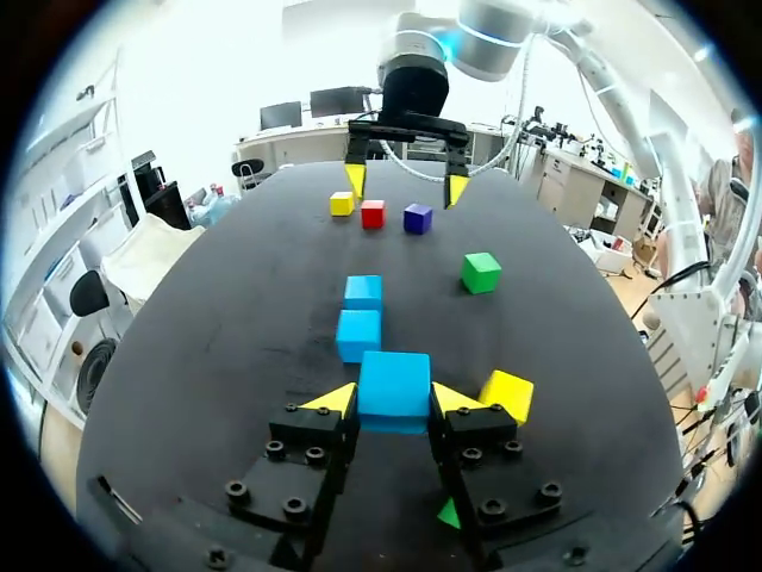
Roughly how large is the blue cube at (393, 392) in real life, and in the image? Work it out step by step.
Real size ≈ 2.9 cm
Endpoints: (357, 390), (429, 394)
Size in pixels = √((429 − 357)² + (394 − 390)²) = 72 px
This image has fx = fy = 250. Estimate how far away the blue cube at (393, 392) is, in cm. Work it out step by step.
Distance from the camera = focal length × real size / size in pixels = 250 × 2.9 / 72 = 10.1 cm
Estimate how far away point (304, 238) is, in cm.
33.4
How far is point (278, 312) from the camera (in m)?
0.231
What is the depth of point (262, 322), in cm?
22.0
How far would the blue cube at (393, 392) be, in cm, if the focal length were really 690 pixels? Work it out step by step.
Distance from the camera = focal length × real size / size in pixels = 690 × 2.9 / 72 = 27.8 cm
